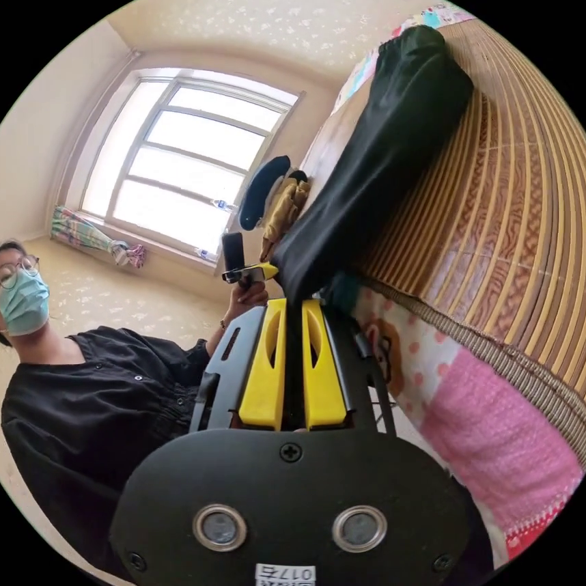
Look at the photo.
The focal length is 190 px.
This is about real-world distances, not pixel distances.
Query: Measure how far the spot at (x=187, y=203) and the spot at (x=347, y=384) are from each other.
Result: 209.5 cm
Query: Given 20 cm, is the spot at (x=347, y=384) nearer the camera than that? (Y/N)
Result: Y
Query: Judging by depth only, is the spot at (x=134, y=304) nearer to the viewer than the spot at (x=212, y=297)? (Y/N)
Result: Y
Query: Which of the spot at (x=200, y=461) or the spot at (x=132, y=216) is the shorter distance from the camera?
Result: the spot at (x=200, y=461)
